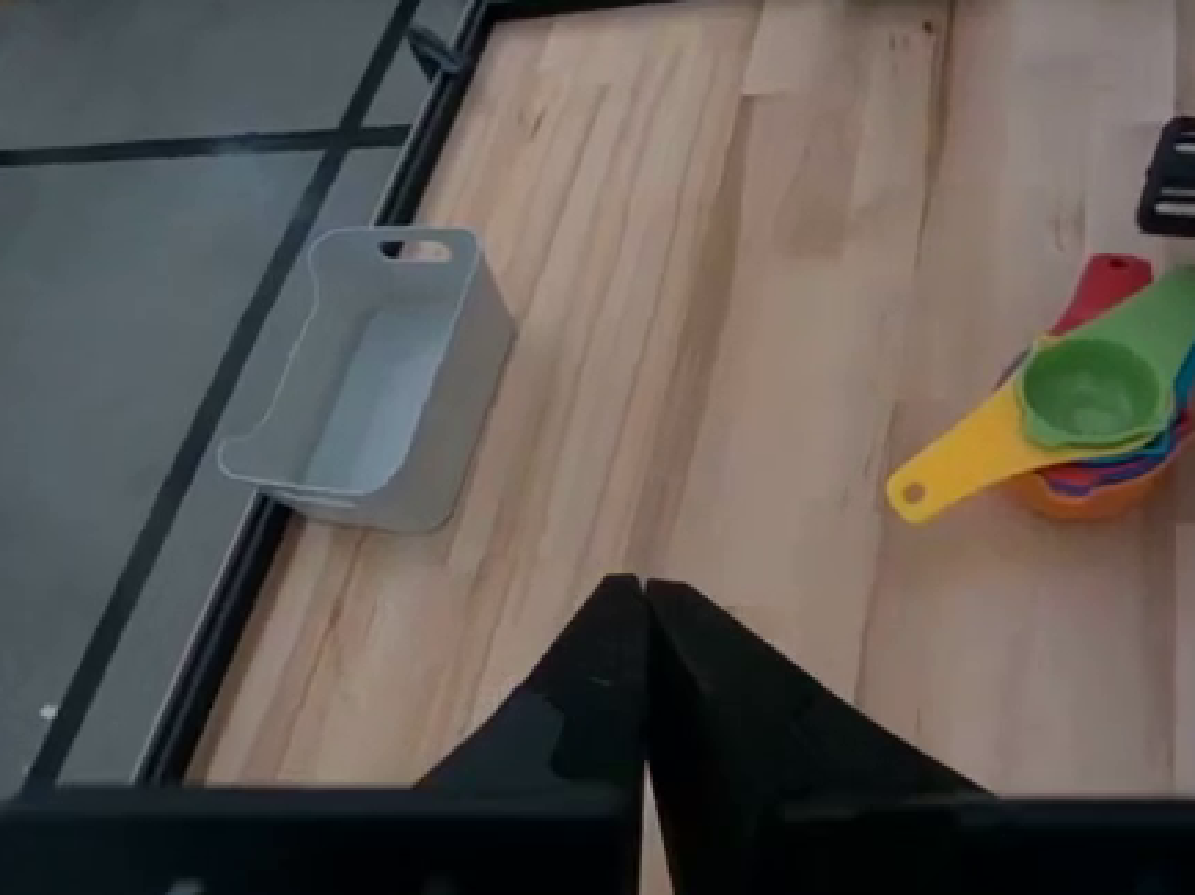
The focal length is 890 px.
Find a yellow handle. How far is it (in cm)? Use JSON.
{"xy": [984, 450], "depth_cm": 42.4}
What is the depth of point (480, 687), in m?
0.520
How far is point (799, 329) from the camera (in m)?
0.560
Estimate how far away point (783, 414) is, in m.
0.536
